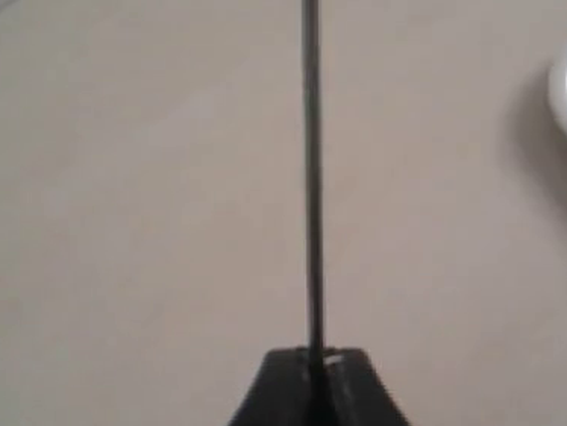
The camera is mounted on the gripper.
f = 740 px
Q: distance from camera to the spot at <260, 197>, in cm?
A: Its depth is about 27.1 cm.
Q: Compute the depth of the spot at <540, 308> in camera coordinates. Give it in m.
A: I'd say 0.224 m.
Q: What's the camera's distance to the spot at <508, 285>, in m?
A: Depth: 0.229 m.
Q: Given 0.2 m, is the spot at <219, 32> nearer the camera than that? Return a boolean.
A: false
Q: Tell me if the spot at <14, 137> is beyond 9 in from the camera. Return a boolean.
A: true
